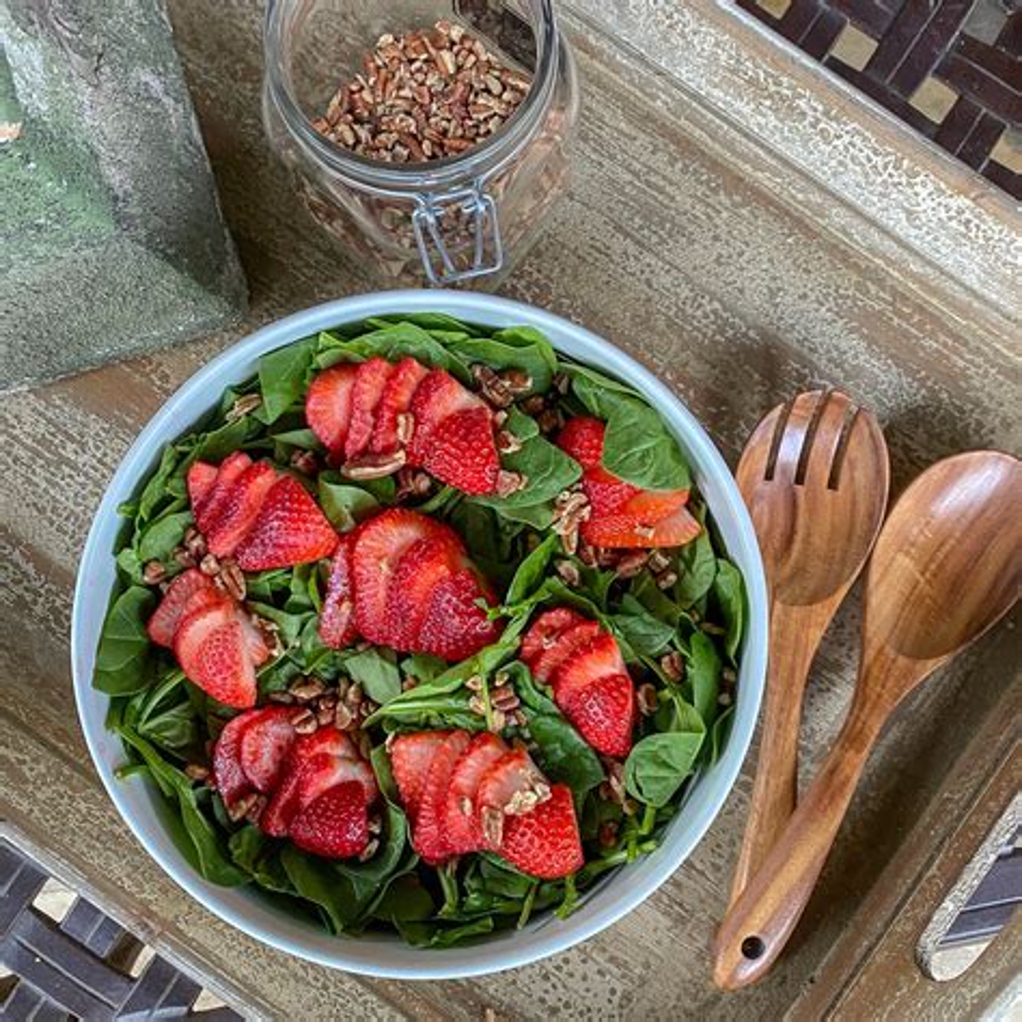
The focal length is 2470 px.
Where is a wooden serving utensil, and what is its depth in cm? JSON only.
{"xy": [805, 568], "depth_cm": 109.5}
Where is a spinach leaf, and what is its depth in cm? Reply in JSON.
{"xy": [126, 645], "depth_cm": 101.6}
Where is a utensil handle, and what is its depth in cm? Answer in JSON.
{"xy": [779, 736], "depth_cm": 109.3}
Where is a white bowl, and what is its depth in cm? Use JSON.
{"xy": [382, 945], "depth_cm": 102.2}
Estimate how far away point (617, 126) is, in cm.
112.4
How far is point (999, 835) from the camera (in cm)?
106.4
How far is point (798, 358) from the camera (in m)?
1.12
